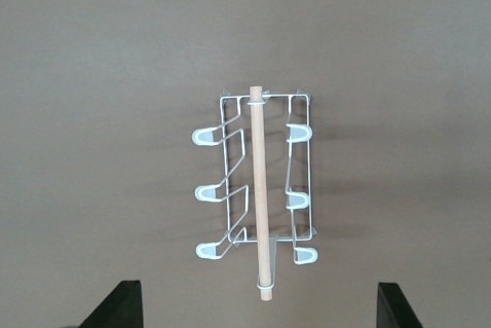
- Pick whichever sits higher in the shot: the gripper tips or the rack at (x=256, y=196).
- the rack at (x=256, y=196)
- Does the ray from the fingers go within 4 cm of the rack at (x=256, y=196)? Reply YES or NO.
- YES
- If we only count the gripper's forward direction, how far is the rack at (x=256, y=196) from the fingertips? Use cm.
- 28.5 cm
